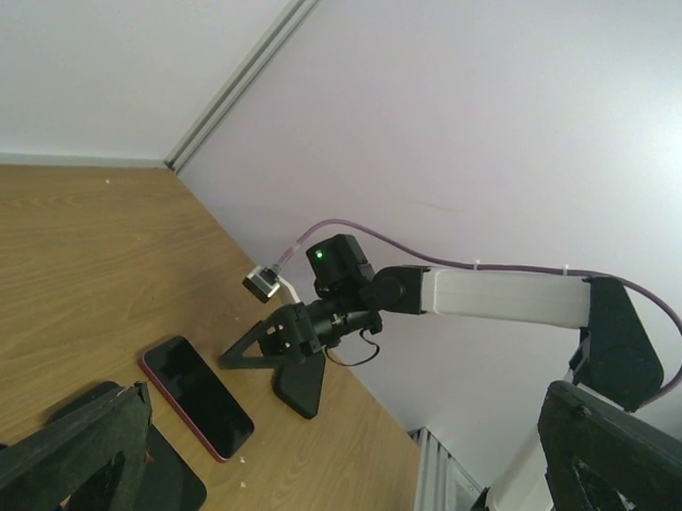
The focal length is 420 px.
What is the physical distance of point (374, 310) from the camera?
525 millimetres

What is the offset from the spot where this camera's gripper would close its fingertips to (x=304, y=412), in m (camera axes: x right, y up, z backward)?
(-0.050, -0.178, -0.483)

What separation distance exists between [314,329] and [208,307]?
17.6 cm

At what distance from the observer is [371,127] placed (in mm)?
740

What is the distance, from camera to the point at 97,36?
492mm

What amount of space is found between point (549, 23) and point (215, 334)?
0.684 m

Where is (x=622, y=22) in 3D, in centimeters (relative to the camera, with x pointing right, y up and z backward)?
(42.2, 35.4, -61.7)

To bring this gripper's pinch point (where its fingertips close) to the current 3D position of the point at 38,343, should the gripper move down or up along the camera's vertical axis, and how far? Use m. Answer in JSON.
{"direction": "down", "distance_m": 0.042}

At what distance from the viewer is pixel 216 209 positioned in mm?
839

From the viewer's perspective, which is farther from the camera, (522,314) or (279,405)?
(279,405)

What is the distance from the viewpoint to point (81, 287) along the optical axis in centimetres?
45.5

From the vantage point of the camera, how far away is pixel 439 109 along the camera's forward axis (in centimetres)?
70.5

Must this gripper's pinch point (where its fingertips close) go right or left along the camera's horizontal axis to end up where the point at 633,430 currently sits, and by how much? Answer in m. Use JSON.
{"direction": "right", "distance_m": 0.047}

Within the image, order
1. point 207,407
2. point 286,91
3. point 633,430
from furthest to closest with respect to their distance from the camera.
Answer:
point 286,91
point 207,407
point 633,430

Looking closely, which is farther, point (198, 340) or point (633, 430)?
point (198, 340)

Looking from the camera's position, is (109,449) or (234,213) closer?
(109,449)

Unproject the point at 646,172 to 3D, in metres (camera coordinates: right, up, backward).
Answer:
(0.476, 0.135, -0.641)

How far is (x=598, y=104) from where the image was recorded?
643mm

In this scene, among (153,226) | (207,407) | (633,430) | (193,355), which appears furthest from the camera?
(153,226)

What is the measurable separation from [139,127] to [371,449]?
0.640 metres

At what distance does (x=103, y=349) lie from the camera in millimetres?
423

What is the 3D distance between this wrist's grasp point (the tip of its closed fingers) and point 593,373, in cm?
39.7

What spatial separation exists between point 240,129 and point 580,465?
0.810 metres

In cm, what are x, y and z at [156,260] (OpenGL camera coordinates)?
(-25.4, -0.1, -57.8)

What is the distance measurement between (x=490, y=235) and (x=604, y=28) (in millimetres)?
352

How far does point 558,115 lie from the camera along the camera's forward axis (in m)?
0.660

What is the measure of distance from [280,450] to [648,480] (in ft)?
1.651
